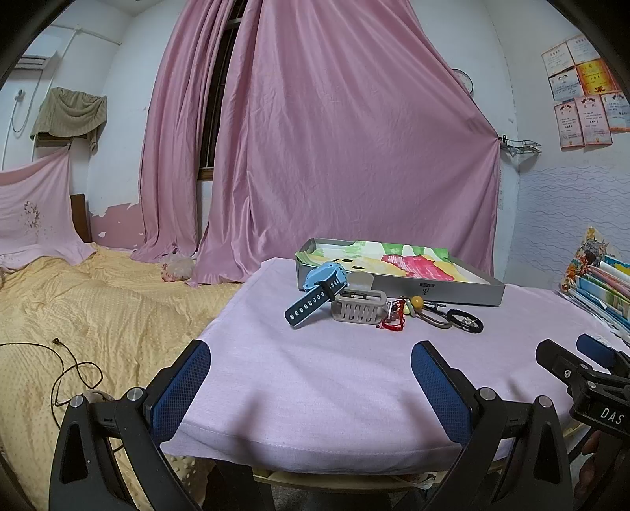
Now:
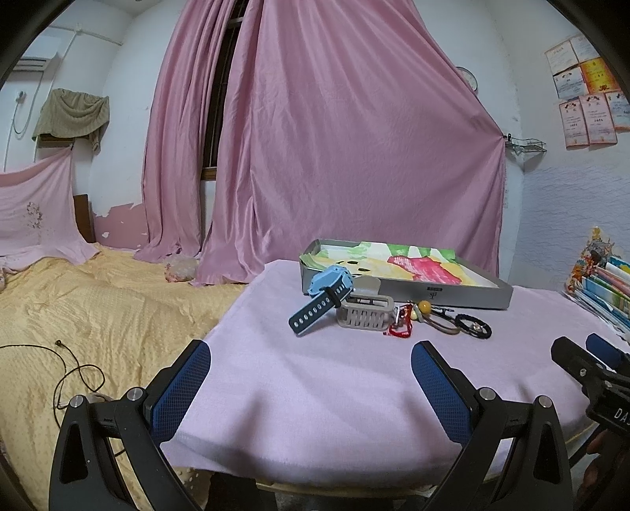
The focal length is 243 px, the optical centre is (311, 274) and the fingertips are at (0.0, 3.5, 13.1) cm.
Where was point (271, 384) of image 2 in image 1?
[269, 375]
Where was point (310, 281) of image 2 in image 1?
[305, 277]
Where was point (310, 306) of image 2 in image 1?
[305, 299]
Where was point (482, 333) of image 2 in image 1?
[474, 327]
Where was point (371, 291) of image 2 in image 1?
[364, 286]
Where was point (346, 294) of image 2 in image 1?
[341, 289]
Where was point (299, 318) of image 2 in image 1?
[294, 311]
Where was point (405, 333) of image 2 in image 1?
[397, 326]
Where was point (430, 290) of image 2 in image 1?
[422, 286]
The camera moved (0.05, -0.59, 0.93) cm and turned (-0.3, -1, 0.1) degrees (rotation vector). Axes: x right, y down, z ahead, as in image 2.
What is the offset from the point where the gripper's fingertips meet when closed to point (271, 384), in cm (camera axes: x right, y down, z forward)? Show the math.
In image 1: (269, 375)
Lens distortion: too large to triangulate
Estimated depth ~ 16.5 cm
Right of the camera ~ -3.0 cm
Down from the camera ~ 8.2 cm
Offset = (right, down, depth) - fingertips = (-3.0, 8.2, 16.5) - (0.0, 3.5, 13.1) = (-3.0, 4.7, 3.4) cm
Between the fingers? no
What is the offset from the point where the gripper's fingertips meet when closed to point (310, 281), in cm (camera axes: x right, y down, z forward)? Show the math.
In image 1: (305, 277)
Lens distortion: small
Corrected for the turn = (305, 277) rotated by (0.3, 1, -0.1) degrees = (309, 276)
Parallax in y = 276 - 281 = -5 px, too small to triangulate
Estimated depth ~ 31.9 cm
Right of the camera = (x - centre x) * depth / focal length = (310 - 311) * 31.9 / 243 = -0.1 cm
Down from the camera = (y - centre y) * depth / focal length = (281 - 274) * 31.9 / 243 = 0.9 cm
Offset = (right, down, depth) - fingertips = (-0.1, 0.9, 31.9) - (0.0, 3.5, 13.1) = (-0.1, -2.6, 18.8) cm
Between the fingers? no
